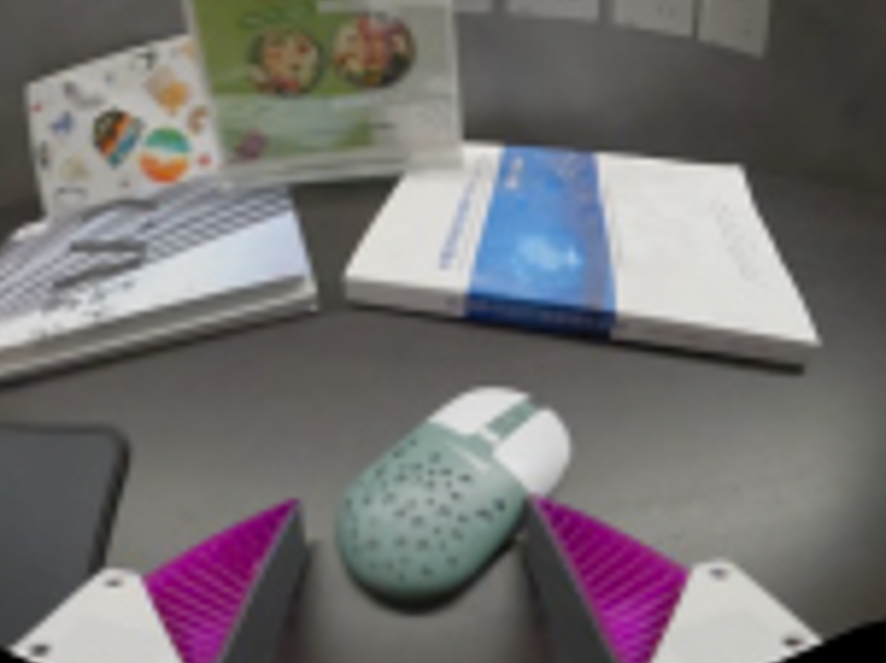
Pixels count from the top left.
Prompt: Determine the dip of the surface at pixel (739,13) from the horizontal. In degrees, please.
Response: About 89 degrees.

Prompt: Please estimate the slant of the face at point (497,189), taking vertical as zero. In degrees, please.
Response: About 87 degrees.

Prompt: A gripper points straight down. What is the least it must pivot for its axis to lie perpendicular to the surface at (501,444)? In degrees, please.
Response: About 15 degrees.

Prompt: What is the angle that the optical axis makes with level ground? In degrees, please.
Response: About 41 degrees.

